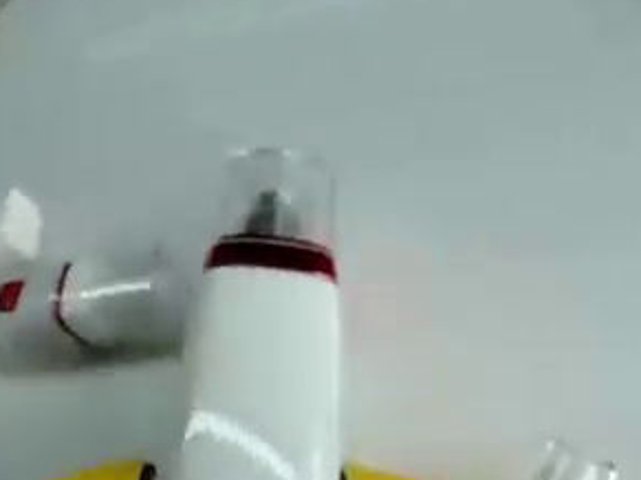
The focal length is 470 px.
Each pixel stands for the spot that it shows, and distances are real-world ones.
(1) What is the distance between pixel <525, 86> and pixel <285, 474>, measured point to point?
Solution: 199 mm
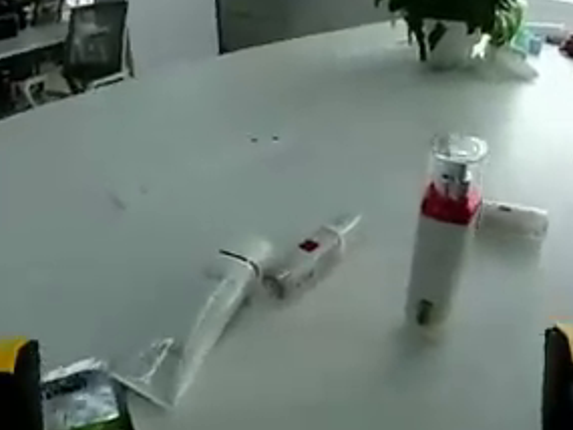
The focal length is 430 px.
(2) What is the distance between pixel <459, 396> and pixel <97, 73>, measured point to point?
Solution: 2174 mm
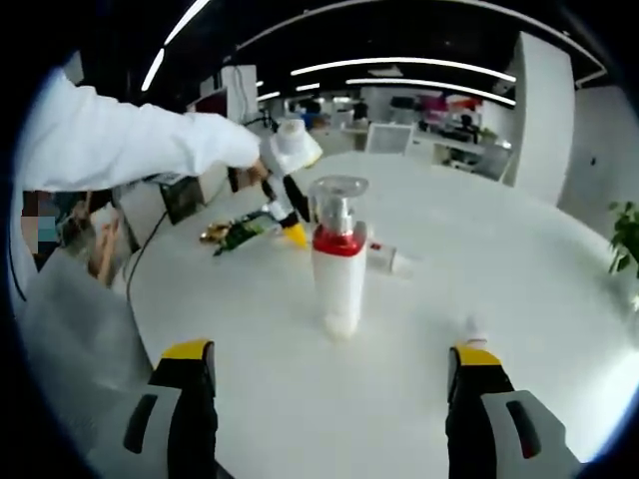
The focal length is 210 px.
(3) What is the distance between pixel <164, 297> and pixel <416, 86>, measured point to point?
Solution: 4789 mm
